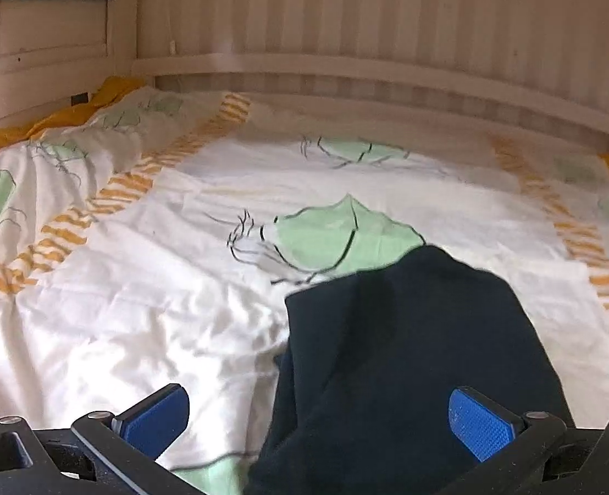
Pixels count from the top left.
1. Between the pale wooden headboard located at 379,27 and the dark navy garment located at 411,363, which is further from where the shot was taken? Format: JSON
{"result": "pale wooden headboard"}
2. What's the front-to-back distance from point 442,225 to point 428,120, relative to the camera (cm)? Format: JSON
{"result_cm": 56.6}
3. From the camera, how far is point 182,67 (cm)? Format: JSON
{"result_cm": 129.4}
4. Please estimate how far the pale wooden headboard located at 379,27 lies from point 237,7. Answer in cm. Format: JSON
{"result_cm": 48.0}
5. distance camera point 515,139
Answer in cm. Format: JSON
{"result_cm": 116.1}
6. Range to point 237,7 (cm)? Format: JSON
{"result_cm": 121.4}
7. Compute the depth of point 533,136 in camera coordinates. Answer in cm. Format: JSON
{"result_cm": 116.4}
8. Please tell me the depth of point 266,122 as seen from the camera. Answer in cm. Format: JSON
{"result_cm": 119.8}
